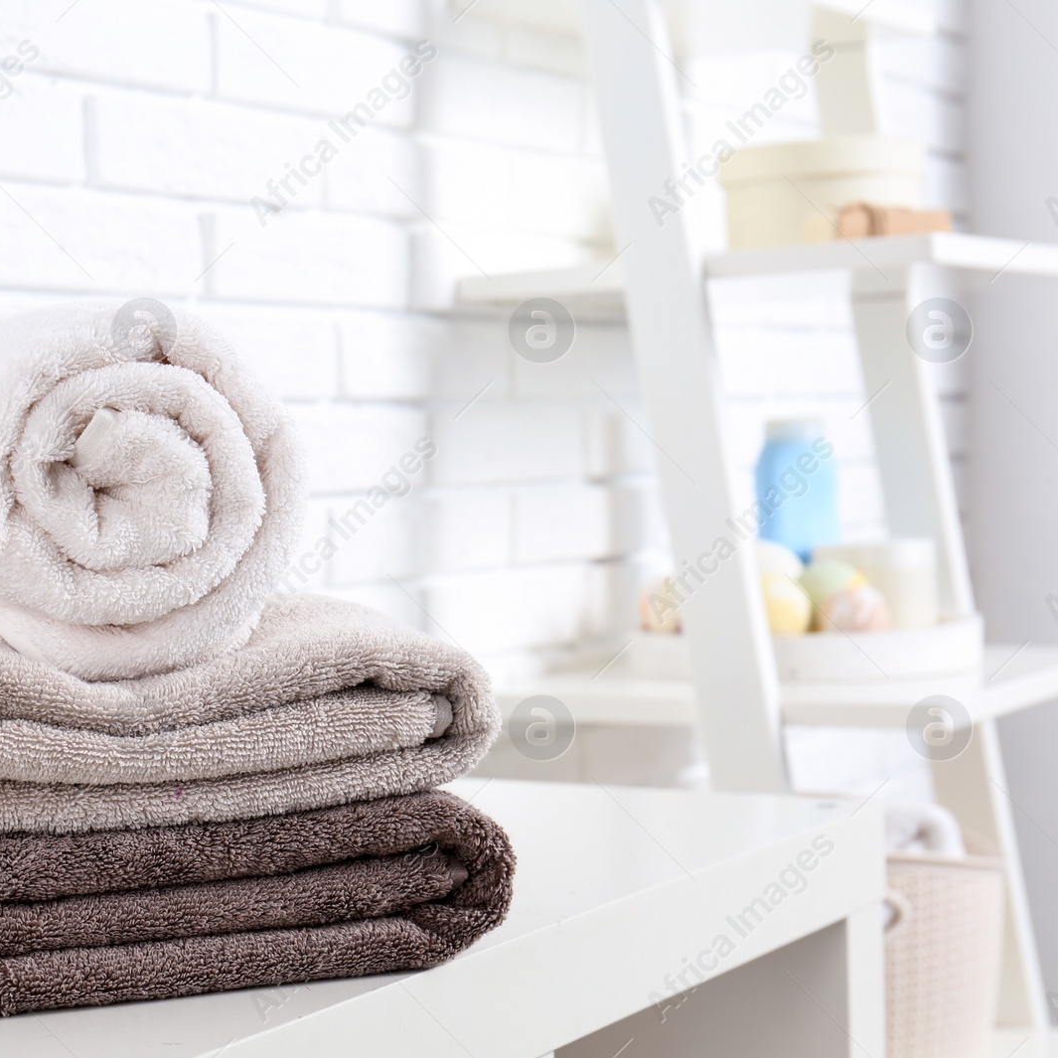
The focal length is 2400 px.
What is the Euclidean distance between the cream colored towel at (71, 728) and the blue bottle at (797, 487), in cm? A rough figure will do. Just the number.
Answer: 99
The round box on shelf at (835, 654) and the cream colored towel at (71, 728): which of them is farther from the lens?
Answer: round box on shelf
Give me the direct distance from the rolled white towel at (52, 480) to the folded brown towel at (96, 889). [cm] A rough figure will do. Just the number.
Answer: 18
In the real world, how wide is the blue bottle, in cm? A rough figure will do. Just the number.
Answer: 7
